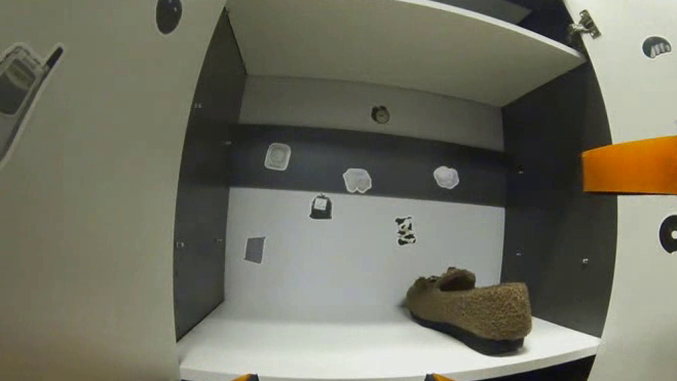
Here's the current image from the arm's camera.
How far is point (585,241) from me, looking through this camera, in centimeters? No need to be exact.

34 centimeters

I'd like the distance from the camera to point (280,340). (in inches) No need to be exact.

12 inches

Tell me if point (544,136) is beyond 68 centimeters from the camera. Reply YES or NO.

NO

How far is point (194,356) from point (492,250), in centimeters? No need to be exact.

51 centimeters

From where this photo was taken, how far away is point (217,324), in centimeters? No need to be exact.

35 centimeters

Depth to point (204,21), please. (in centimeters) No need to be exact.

24 centimeters

